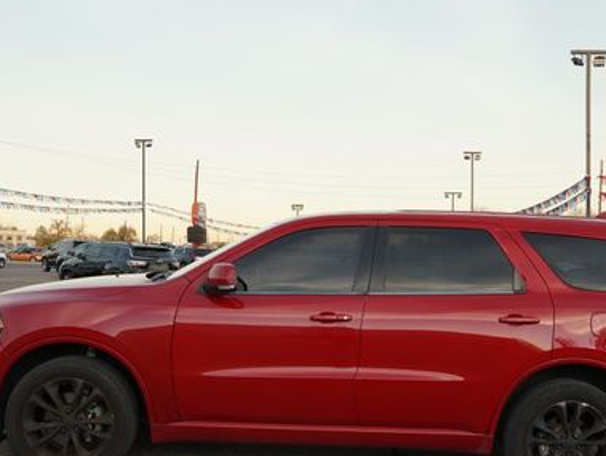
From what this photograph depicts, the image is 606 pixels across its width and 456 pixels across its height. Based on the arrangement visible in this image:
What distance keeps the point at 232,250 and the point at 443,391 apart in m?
1.58

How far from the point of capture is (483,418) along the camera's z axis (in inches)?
166

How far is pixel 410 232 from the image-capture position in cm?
458

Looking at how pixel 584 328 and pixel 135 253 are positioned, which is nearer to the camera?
pixel 584 328

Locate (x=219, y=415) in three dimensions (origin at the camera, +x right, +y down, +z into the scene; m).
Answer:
(-0.50, 1.14, 4.41)

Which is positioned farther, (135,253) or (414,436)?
(135,253)

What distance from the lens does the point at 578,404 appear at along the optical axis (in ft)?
13.7

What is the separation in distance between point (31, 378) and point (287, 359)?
1.58 meters

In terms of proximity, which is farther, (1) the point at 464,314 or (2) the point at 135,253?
(2) the point at 135,253

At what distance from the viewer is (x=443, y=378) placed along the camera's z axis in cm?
420

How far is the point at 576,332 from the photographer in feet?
13.7

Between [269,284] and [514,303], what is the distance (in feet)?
4.95

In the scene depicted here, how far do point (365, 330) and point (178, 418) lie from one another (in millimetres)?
1275

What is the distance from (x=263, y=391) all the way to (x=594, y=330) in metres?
2.01

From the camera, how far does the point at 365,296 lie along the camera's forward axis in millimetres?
4401

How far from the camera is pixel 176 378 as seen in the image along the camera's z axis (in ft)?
14.5

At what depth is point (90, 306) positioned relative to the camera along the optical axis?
4.57m

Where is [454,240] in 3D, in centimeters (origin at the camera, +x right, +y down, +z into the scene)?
(96, 8, 454)

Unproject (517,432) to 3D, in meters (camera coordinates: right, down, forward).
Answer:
(1.27, 1.22, 4.17)

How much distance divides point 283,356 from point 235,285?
53 centimetres

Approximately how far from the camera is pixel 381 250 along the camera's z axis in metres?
4.54
